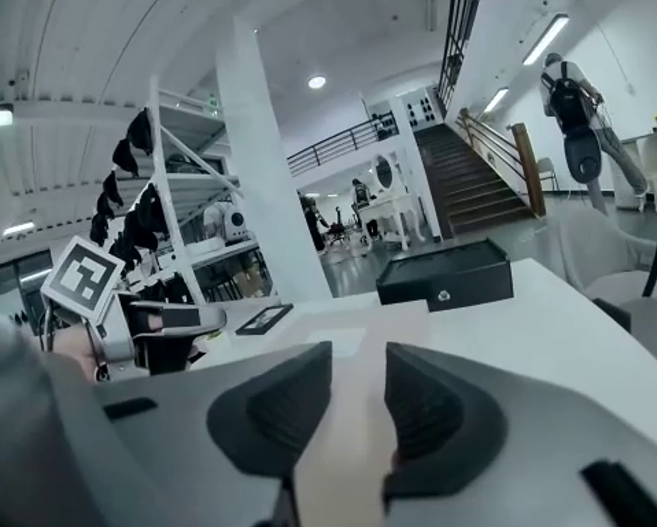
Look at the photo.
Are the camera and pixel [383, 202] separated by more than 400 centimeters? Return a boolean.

false

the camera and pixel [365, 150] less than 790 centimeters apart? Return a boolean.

true

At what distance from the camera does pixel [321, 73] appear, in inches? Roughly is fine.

approximately 188 inches

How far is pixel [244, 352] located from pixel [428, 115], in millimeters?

approximately 7086 millimeters

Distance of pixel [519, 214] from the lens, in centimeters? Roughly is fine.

approximately 218 centimeters

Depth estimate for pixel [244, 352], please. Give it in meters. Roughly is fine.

approximately 0.49 meters

